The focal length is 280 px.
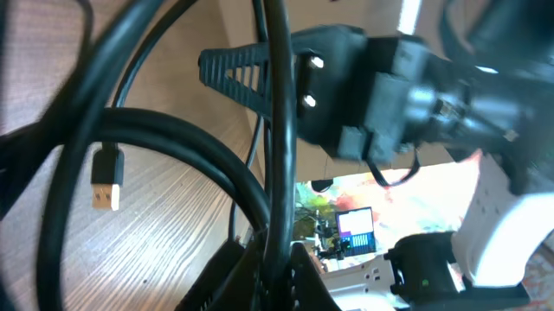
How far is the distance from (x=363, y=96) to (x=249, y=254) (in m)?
0.094

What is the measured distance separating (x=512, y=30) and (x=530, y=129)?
70 millimetres

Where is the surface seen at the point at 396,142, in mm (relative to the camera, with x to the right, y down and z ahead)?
(58, -7, 137)

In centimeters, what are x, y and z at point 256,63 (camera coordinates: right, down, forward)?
(-1.1, -5.0, 15.0)

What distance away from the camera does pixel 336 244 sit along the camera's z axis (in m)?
2.326

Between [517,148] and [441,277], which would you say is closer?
[517,148]

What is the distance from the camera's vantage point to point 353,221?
7.759 feet

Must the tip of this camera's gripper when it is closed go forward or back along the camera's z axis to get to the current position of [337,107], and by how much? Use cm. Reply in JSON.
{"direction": "forward", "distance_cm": 5.6}

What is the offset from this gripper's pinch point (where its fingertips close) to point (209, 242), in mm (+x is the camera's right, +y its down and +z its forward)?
(-137, 139, 468)

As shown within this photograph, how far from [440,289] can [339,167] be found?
0.609m

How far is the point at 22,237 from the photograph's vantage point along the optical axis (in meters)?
0.245

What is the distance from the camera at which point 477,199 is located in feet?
0.908

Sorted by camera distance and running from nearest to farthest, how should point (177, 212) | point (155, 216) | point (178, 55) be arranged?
point (155, 216) → point (177, 212) → point (178, 55)

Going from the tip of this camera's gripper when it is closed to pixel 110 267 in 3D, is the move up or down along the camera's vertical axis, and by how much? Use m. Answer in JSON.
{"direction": "down", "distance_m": 0.098}

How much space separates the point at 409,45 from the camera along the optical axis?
0.396 ft

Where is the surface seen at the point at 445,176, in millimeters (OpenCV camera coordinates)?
(1285, 156, 2139)

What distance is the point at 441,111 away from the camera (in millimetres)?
159

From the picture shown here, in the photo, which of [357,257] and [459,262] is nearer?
[459,262]

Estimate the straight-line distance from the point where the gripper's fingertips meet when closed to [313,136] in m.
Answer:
0.078

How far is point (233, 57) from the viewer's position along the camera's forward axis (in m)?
0.148

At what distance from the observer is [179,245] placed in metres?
0.466

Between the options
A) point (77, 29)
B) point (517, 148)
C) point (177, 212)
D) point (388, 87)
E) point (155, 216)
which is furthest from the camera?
point (177, 212)

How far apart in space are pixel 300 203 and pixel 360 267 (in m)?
2.021

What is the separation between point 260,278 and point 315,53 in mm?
113

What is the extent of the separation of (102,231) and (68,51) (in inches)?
8.22

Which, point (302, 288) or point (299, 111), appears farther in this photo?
point (299, 111)

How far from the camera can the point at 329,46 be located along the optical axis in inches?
5.57
